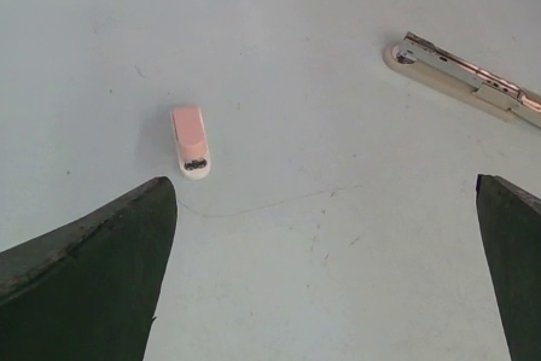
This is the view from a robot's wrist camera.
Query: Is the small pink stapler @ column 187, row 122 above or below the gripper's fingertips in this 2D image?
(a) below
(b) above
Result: b
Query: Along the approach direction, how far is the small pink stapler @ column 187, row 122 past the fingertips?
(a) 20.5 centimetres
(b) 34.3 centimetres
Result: a
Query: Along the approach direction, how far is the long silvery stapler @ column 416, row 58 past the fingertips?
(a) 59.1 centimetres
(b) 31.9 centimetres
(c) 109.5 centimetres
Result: b
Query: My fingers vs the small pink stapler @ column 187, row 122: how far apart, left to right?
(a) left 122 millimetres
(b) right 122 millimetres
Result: a
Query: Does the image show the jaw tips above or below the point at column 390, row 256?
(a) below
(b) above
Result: b
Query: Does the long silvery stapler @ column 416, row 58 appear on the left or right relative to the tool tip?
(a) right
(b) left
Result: a
